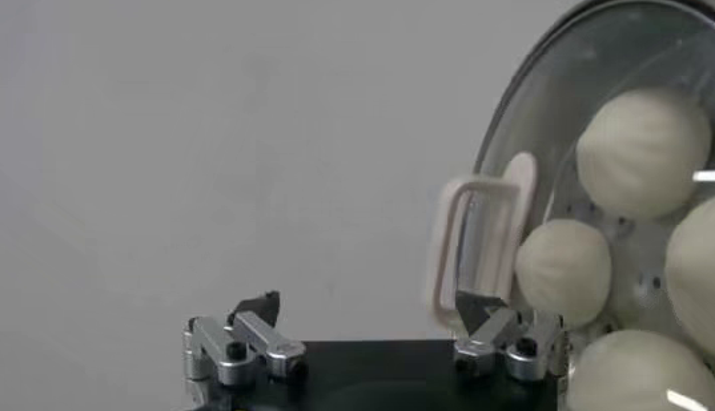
What is the true 3D distance from pixel (109,194) to pixel (1,240)?

14 cm.

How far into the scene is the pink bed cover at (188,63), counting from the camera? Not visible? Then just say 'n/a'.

n/a

Find out if the cover at (661,202) is farther than 10 cm from the camera
Write 1 for yes and 0 for no. Not visible? Then just say 'n/a'.

1.

Is pixel (135,407) further away from the camera than pixel (671,37)? Write 1 for yes and 0 for no.

1

